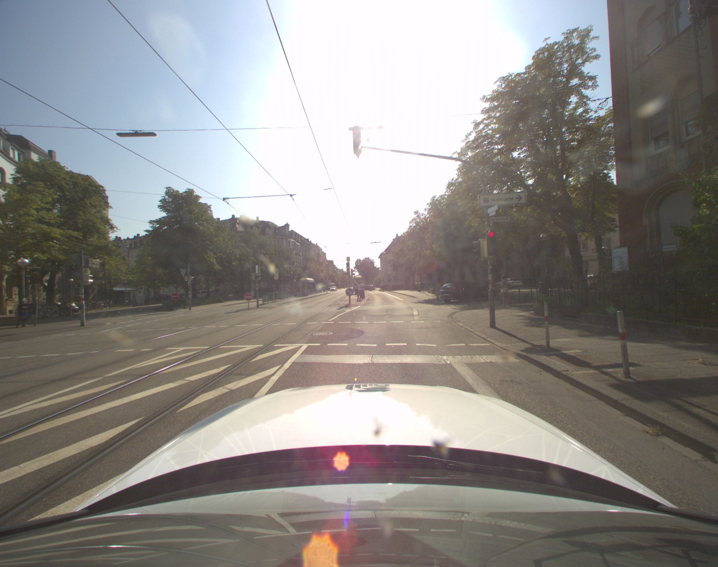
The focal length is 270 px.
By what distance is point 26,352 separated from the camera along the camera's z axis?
797 cm

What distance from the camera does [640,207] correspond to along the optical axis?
38.1 ft

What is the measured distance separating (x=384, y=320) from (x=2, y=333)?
57.4ft

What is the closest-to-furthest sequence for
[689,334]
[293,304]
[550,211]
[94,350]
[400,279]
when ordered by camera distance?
[689,334] < [94,350] < [550,211] < [293,304] < [400,279]

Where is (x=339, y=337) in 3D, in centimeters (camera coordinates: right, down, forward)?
(-70, 157, 773)

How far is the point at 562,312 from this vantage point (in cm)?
873

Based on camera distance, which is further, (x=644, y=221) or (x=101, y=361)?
(x=644, y=221)

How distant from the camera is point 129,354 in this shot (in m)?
6.72

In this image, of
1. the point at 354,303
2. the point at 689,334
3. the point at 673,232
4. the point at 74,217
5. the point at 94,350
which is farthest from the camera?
the point at 74,217

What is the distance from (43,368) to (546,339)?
11.2m

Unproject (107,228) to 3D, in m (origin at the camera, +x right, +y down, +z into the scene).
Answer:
(-29.78, -6.10, 31.12)

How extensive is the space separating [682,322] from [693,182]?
2.73 m

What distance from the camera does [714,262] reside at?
5298mm

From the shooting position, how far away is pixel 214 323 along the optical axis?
12.5 metres

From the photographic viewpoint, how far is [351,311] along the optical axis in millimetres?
15390

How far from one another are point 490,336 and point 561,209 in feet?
42.5

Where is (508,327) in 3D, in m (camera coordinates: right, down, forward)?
(4.40, 1.37, 8.19)

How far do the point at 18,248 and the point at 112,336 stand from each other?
16423 millimetres

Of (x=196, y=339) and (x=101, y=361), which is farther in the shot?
(x=196, y=339)

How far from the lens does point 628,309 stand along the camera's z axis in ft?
23.5

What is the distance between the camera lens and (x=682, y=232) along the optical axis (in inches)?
225

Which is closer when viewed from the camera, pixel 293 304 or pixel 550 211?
pixel 550 211

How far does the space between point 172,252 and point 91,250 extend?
21.9ft
